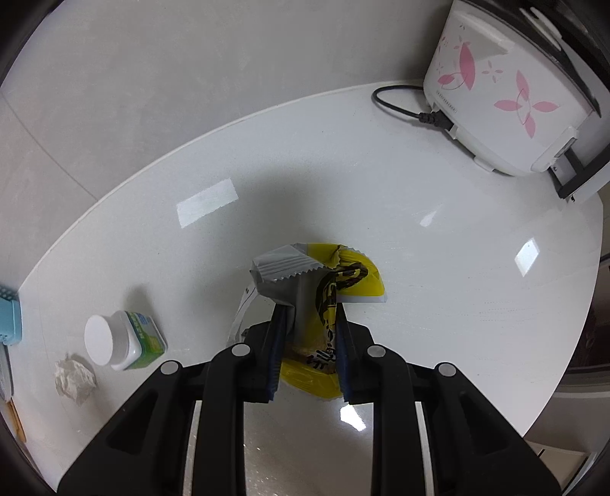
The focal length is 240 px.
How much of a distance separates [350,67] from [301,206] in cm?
21.6

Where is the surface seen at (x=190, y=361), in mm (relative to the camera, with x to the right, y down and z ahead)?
(-102, 95, 164)

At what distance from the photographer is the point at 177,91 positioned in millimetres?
170

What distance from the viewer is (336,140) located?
0.24m

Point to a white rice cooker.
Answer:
(507, 84)

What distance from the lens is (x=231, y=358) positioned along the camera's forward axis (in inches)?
2.78

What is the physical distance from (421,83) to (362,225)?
0.32 m

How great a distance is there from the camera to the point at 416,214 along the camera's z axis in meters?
0.22

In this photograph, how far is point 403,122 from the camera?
26.4cm

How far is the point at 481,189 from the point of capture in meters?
0.23

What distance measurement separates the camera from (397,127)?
25.9 centimetres

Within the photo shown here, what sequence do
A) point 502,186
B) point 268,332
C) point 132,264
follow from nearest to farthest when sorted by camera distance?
point 268,332, point 132,264, point 502,186

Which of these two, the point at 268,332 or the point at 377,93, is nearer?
the point at 268,332

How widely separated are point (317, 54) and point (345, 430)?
385mm

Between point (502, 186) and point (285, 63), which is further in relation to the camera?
point (502, 186)

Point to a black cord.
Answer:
[427,118]

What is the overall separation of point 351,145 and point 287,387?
0.806 ft

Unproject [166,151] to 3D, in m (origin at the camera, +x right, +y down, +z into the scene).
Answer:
(-0.175, -0.117, 0.228)

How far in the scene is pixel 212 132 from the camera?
9.61 inches
